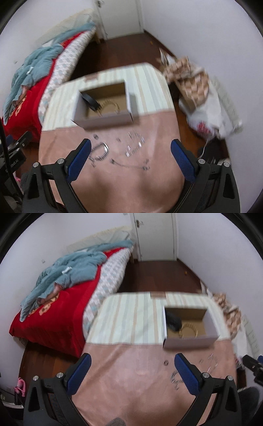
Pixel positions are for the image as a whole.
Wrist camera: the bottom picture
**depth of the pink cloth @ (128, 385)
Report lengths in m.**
0.251m

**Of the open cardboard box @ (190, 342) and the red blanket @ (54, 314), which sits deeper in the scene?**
The red blanket

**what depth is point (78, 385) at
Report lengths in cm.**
7.0cm

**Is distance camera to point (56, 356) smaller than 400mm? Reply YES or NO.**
NO

